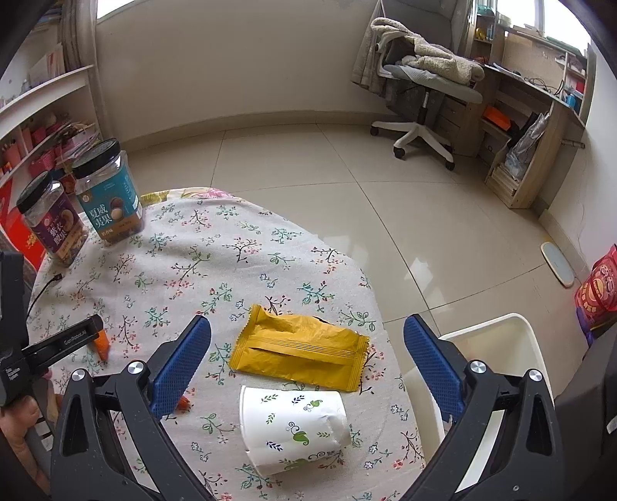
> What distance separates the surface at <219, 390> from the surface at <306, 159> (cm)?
102.8 centimetres
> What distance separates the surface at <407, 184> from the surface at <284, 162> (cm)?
55.5 centimetres
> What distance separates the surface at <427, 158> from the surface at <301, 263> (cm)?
124.5 centimetres
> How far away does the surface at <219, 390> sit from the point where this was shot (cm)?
19.5 centimetres
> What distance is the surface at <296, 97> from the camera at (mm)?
1257 millimetres
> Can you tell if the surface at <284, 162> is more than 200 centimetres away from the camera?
Nope
